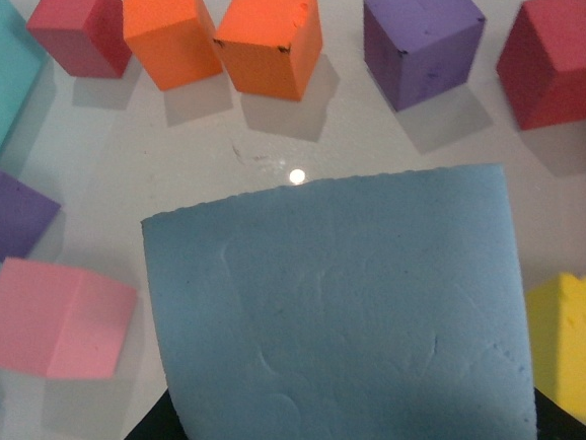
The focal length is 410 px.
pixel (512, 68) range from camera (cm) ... 29
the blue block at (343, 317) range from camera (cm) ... 6
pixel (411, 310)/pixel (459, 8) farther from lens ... pixel (459, 8)
